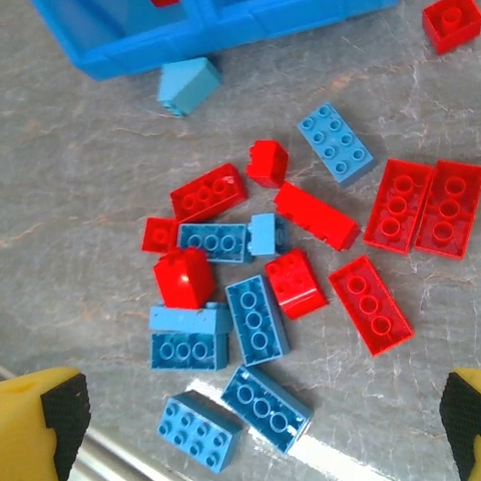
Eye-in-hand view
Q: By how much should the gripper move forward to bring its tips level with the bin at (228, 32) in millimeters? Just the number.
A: 311
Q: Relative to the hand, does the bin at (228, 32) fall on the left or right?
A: left
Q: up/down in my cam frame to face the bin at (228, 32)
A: up
